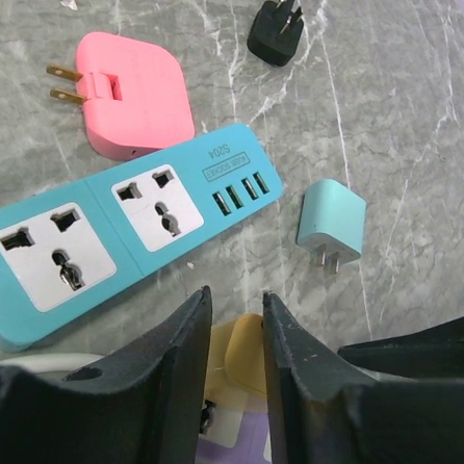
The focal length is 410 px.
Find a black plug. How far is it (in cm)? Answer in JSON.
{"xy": [276, 31], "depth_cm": 28.7}
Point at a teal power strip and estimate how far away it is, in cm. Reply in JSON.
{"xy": [35, 262], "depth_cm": 14.9}
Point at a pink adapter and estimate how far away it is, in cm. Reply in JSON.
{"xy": [130, 93], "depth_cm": 21.0}
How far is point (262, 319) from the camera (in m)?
0.15
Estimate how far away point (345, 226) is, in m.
0.26
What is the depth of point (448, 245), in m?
0.39
